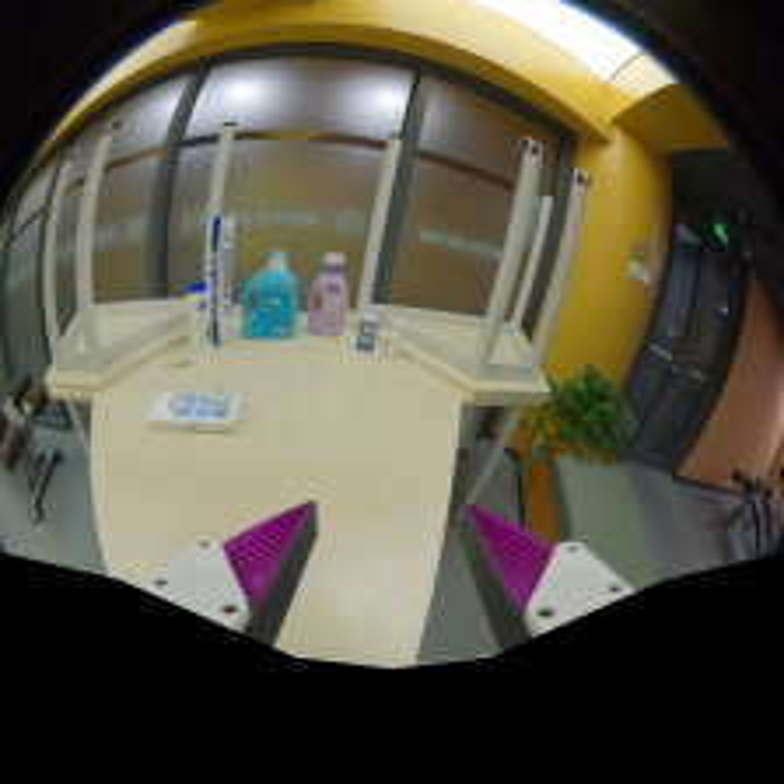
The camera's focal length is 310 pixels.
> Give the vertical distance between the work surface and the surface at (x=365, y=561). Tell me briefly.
The surface at (x=365, y=561) is 0.0 centimetres above the work surface.
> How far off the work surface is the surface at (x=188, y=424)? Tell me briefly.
Measured up from the work surface, the surface at (x=188, y=424) is at 2.1 centimetres.
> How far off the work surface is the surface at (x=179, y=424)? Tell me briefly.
The surface at (x=179, y=424) is 2.0 centimetres above the work surface.
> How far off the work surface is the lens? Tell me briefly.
The lens's height over the work surface is 40.8 centimetres.
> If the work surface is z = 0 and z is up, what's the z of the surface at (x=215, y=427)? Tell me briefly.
Measured up from the work surface, the surface at (x=215, y=427) is at 1.8 centimetres.
